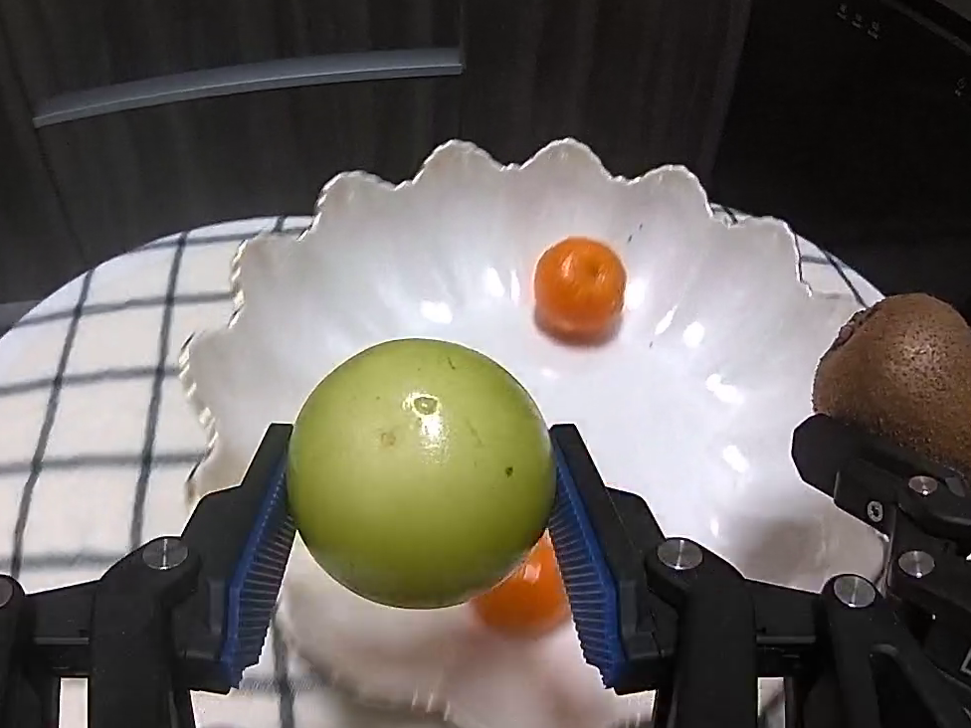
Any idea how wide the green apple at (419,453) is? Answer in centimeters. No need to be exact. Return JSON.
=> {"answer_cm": 4}
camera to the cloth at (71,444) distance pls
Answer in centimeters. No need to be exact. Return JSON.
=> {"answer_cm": 26}
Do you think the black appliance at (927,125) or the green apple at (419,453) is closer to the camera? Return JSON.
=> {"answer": "green apple"}
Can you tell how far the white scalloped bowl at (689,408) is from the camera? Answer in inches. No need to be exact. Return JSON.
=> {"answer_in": 11}
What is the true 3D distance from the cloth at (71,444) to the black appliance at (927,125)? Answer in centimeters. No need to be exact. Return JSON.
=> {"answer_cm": 74}
